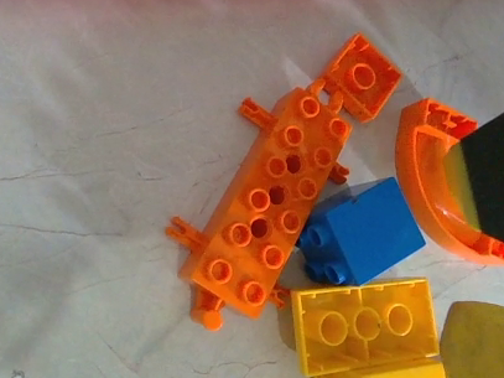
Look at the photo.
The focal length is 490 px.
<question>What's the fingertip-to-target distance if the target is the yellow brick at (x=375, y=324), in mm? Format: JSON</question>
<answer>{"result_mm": 135}</answer>
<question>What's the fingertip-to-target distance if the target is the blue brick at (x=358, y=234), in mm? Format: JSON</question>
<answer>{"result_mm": 119}</answer>
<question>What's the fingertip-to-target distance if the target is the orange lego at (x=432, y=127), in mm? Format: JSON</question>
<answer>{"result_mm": 188}</answer>
